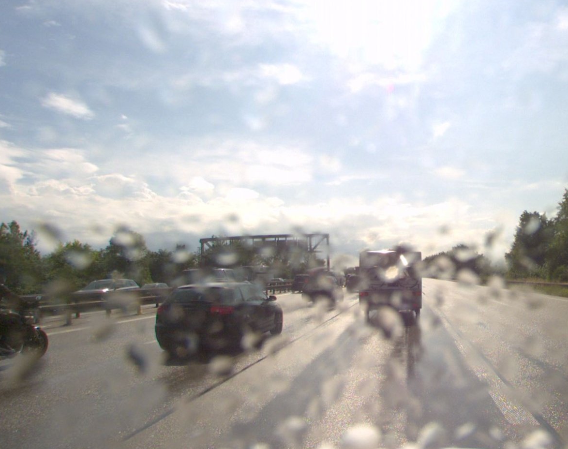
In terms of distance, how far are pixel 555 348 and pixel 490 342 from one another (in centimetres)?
146

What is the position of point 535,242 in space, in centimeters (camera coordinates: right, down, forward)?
(2822, 173, 4795)

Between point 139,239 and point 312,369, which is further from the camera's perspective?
point 139,239

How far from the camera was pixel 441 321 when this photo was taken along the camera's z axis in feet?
45.4

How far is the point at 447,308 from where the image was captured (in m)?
18.9

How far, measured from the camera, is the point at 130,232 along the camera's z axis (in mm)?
72206

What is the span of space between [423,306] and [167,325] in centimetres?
872

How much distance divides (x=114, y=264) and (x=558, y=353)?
67473mm

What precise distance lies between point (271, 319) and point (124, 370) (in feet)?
13.5

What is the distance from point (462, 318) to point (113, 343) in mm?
10047

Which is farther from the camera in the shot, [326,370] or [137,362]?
[137,362]

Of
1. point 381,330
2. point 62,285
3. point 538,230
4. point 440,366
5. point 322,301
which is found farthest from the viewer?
point 62,285

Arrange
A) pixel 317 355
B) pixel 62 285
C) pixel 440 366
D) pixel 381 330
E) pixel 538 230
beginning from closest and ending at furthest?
pixel 440 366 < pixel 317 355 < pixel 381 330 < pixel 538 230 < pixel 62 285

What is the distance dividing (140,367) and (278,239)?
68.1 meters

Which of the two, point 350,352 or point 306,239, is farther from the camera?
point 306,239

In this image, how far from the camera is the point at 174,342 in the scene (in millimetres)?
9284

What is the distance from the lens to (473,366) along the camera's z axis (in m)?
6.87

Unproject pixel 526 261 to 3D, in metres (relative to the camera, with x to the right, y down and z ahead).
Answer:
(27.90, 3.94, 49.26)

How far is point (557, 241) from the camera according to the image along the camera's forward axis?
39.9 metres

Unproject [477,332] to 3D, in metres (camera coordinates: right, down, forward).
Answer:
(4.98, 2.72, 11.15)

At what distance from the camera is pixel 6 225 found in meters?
54.5

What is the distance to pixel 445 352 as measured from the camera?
8.23 metres

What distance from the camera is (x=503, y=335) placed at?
1035 cm
